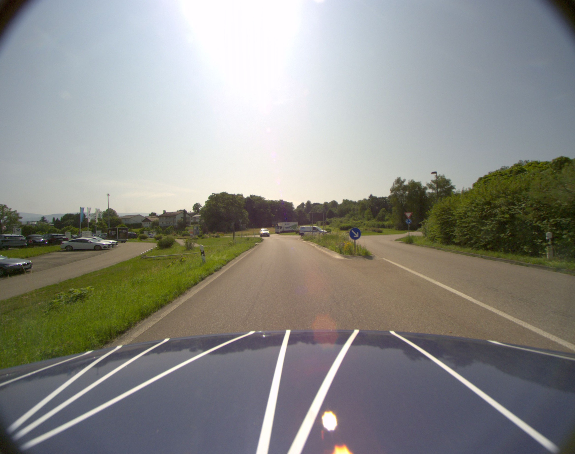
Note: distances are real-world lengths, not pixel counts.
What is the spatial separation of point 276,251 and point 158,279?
891 cm

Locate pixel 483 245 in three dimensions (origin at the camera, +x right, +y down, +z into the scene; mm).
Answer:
(9673, 803, 10010)

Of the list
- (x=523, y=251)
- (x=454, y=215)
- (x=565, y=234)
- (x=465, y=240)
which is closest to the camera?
(x=565, y=234)

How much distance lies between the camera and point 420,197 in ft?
219

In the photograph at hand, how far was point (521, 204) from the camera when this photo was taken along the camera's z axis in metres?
8.05

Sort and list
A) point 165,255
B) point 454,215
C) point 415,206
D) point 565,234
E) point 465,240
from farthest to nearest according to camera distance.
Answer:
point 415,206 > point 165,255 > point 454,215 > point 465,240 > point 565,234

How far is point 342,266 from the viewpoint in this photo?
27.9 ft

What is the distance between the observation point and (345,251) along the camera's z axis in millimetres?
11371

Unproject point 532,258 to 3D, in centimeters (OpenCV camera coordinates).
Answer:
(952, 116, 789)

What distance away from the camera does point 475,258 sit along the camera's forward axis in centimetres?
978

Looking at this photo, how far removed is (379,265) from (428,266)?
78.4 inches

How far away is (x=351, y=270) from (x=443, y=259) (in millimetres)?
6779

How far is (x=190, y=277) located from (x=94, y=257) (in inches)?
833

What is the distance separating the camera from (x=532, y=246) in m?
7.80

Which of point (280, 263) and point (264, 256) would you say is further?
point (264, 256)

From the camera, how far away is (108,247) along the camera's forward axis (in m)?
25.1

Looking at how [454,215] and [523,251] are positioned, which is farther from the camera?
[454,215]

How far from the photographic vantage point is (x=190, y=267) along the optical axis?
882 cm

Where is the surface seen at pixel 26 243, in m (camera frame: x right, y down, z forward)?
(-27.96, 1.51, 21.57)

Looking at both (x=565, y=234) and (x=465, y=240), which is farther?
(x=465, y=240)

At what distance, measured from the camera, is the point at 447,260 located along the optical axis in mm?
10155

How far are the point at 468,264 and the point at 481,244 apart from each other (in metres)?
1.87

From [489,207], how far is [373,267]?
662cm
